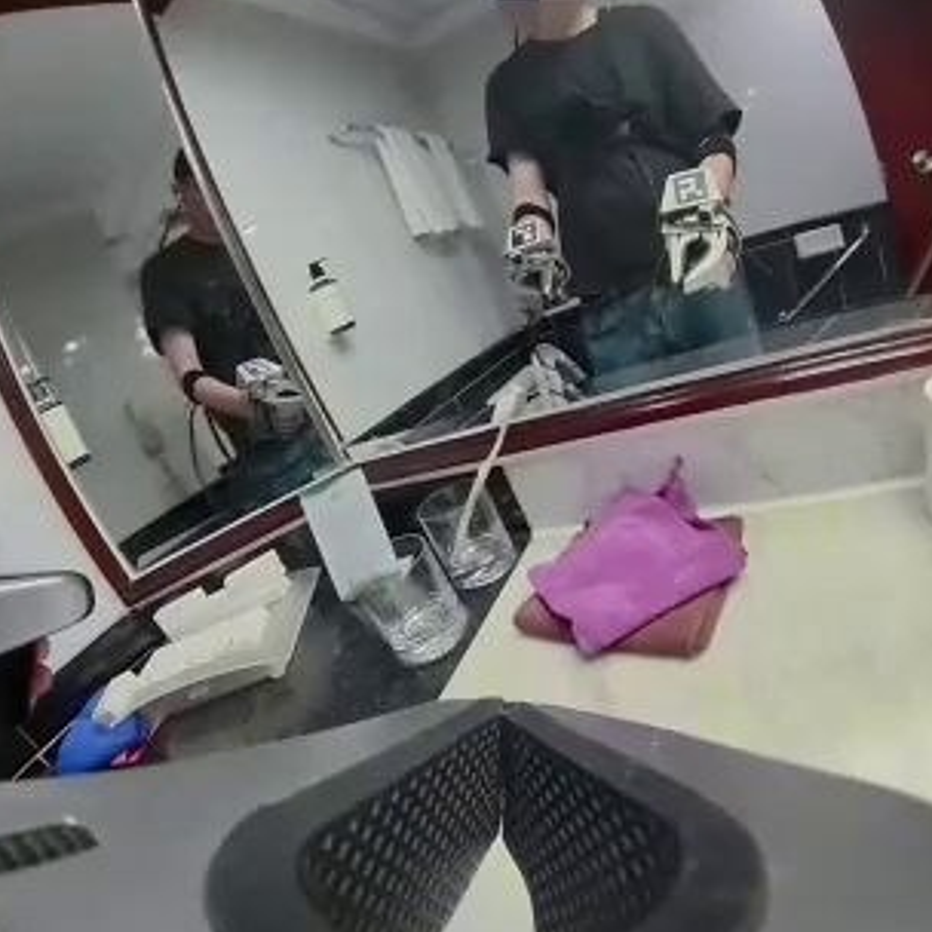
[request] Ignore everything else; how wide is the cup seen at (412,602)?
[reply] Roughly 7.6 cm.
